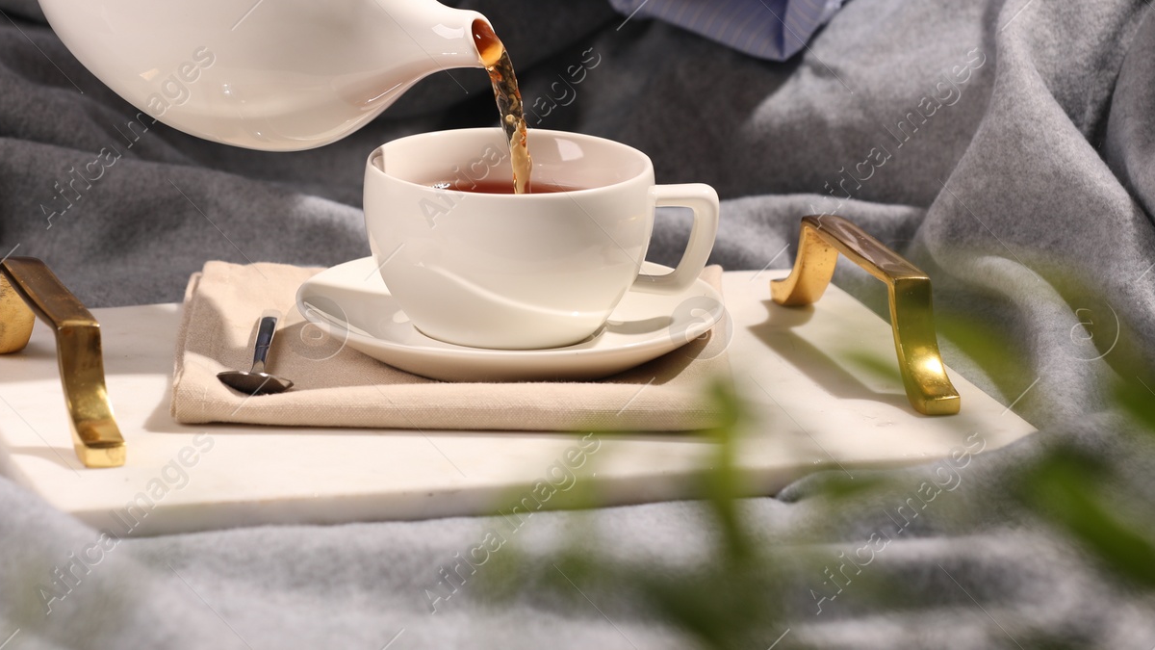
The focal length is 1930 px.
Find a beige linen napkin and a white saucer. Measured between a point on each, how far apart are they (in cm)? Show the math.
Beige linen napkin: at (403, 392), depth ≈ 69.1 cm
White saucer: at (452, 362), depth ≈ 71.0 cm
Difference across the image ≈ 1.9 cm
Depth difference = 71.0 - 69.1 = 1.9 cm
Distance = √(difference across the image² + depth difference²) = √(1.9² + 1.9²) = 2.7 cm
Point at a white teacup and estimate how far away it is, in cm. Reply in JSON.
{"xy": [522, 236], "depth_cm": 69.0}
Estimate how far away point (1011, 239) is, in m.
0.832
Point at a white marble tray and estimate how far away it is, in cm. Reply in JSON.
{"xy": [431, 464], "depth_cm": 66.2}
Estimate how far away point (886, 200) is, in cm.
94.4
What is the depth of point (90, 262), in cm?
88.5
